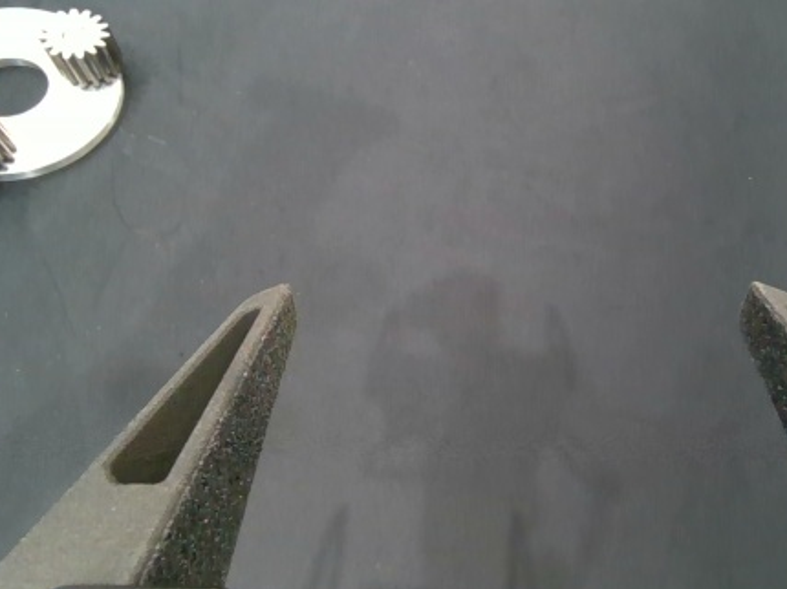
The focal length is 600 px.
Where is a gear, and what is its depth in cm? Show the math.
Pixel: (79, 42)
Edge pixels: (54, 61), (110, 34)
Apparent size = √((110 − 54)² + (61 − 34)²) = 62 px
Real size ≈ 4.0 cm
Distance from the camera = focal length × real size / apparent size = 600 × 4.0 / 62 = 38.7 cm
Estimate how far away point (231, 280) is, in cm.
37.5
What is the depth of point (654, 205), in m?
0.438
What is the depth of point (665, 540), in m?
0.352
